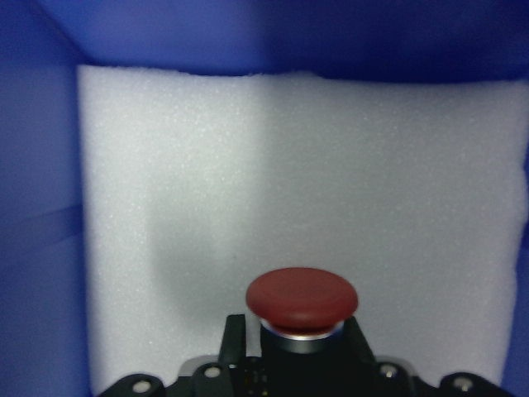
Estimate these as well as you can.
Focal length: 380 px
Operator: With the gripper opened to 0.6 inches, will the red-capped button fit between the fingers? Yes or no?
Robot: No.
